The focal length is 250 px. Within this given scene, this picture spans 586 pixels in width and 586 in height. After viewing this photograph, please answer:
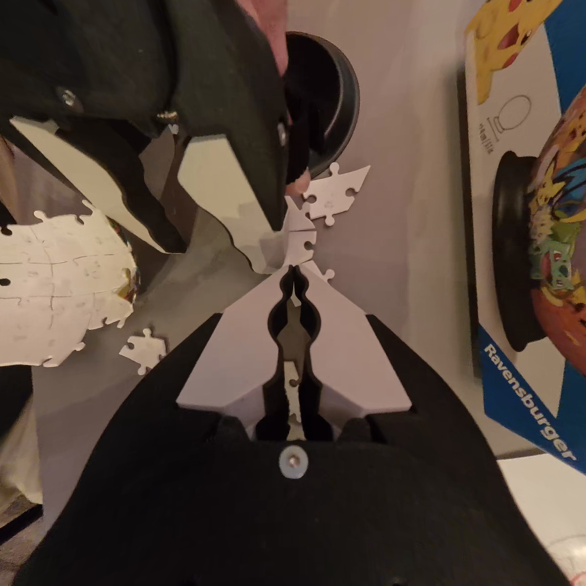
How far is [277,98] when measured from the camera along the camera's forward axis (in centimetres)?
6.3

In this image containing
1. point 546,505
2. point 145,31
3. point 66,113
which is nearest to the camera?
point 145,31

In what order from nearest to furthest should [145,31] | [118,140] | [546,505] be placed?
[145,31], [118,140], [546,505]

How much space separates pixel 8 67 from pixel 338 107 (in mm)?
131

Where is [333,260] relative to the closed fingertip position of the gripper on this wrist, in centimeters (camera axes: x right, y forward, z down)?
(2.5, 0.0, -0.5)

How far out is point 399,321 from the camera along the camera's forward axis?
0.145m

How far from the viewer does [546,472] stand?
130 mm

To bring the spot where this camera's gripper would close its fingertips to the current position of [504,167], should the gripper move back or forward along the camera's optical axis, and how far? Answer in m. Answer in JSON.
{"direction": "back", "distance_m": 0.048}

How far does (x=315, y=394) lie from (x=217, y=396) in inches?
1.09

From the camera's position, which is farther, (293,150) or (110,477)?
(293,150)

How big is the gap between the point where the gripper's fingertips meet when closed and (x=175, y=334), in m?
0.099

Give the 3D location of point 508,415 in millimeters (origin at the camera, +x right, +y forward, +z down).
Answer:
(97, 111, 55)

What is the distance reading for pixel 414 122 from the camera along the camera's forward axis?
0.140 metres

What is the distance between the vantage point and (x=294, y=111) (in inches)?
3.76

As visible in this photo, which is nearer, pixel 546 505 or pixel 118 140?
pixel 118 140

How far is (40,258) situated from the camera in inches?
6.98

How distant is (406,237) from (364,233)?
0.024 meters

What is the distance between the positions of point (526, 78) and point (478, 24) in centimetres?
4.5

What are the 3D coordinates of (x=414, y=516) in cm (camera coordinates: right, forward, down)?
(2.1, 4.3, 3.9)

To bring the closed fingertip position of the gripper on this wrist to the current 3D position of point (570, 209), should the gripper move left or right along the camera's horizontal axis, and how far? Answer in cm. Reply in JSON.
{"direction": "right", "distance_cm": 9.3}

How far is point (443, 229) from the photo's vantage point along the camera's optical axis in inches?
5.46

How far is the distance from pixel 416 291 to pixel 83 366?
0.251m

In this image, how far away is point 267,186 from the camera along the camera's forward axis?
0.262 ft

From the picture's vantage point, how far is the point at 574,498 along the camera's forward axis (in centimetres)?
12.7

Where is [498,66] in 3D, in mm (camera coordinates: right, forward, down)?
(87, 104, -96)

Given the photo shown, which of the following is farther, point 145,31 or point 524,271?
point 524,271

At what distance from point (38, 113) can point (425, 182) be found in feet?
0.551
